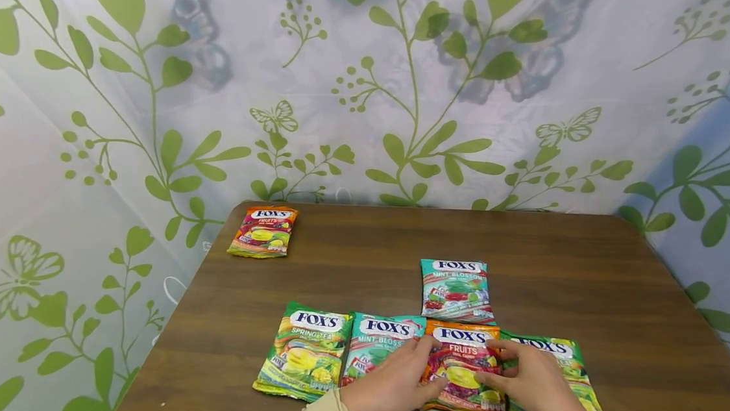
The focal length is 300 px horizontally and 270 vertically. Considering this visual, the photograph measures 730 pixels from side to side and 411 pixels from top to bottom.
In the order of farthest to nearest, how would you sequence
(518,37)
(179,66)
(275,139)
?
(275,139) > (179,66) > (518,37)

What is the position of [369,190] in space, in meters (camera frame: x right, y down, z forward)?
(0.012, -0.045, 0.819)

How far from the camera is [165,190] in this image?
25.45 inches

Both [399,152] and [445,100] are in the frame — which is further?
[399,152]

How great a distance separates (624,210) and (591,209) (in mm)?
72

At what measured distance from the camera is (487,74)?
1.759 ft

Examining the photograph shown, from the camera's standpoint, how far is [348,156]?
2.442ft

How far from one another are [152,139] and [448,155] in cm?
61.4

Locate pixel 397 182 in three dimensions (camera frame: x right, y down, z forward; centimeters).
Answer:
(8.3, -6.5, 76.7)

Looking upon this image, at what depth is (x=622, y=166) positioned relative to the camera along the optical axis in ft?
2.154

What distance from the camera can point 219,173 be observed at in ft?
2.470

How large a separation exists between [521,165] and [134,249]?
0.790 m

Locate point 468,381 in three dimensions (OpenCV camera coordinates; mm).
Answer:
(161, 302, 463)

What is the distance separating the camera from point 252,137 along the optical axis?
750 mm

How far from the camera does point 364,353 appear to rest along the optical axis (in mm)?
496

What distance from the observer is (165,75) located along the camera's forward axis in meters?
0.564

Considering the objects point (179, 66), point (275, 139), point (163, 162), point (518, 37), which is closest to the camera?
point (518, 37)

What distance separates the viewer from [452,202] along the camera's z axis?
78.1 cm

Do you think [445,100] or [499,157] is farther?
[499,157]

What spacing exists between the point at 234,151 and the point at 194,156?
92 millimetres

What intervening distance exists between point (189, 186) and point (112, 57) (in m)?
0.302

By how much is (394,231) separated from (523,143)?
0.347m

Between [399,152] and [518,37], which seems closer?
[518,37]
